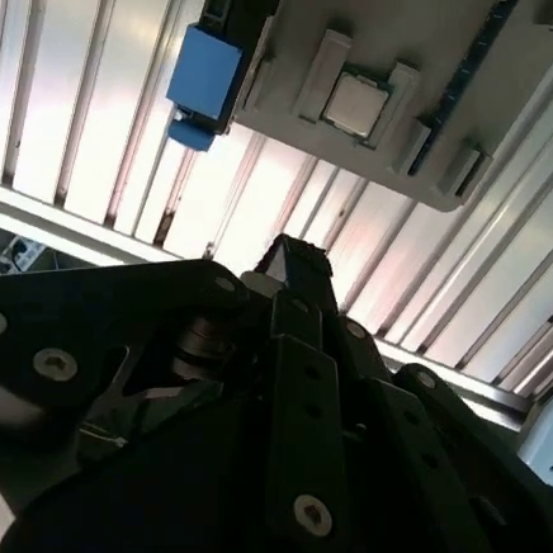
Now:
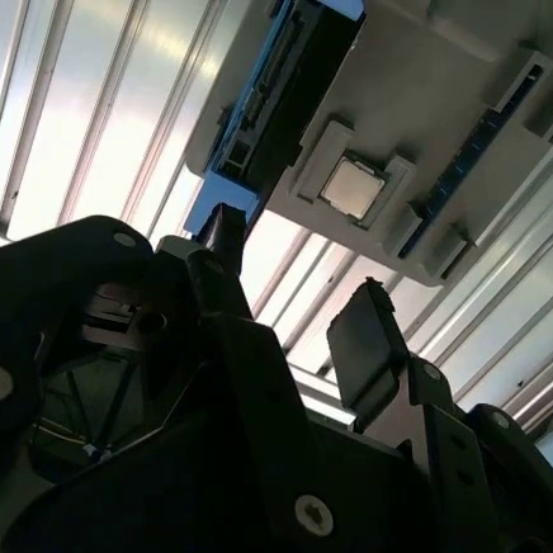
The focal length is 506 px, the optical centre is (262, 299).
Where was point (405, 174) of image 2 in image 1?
[409, 84]
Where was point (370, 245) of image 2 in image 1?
[379, 169]
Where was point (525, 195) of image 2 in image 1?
[541, 103]
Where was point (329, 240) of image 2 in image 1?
[334, 168]
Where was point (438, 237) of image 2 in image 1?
[450, 155]
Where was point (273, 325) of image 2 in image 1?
hidden
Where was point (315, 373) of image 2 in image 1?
hidden
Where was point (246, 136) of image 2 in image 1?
out of view
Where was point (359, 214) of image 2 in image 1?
[364, 133]
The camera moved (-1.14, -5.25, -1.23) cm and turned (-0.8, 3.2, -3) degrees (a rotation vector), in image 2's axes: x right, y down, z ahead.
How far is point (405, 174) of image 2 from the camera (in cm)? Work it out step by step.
Match in image 1: (409, 84)
Lens distortion: small
Without the rotation = (409, 84) rotated by (0.8, -3.2, 3) degrees = (391, 86)
Parallax in y = 86 − 174 = -88 px
Pixels from centre = 86 − 299 = -213 px
Depth = (focal length × move down − pixels from centre × move ahead) ÷ parallax = (506 × (-5.25) − (-213) × (-1.23)) ÷ (-88) = (-2656.5 − 261.99) ÷ (-88) = -2918.49 ÷ (-88) = 33.2 cm
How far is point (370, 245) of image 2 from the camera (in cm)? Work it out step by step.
Match in image 1: (379, 169)
Lens distortion: small
Without the rotation = (379, 169) rotated by (0.8, -3.2, 3) degrees = (357, 169)
Parallax in y = 169 − 245 = -76 px
Pixels from centre = 169 − 299 = -130 px
Depth = (focal length × move down − pixels from centre × move ahead) ÷ parallax = (506 × (-5.25) − (-130) × (-1.23)) ÷ (-76) = (-2656.5 − 159.9) ÷ (-76) = -2816.4 ÷ (-76) = 37.1 cm
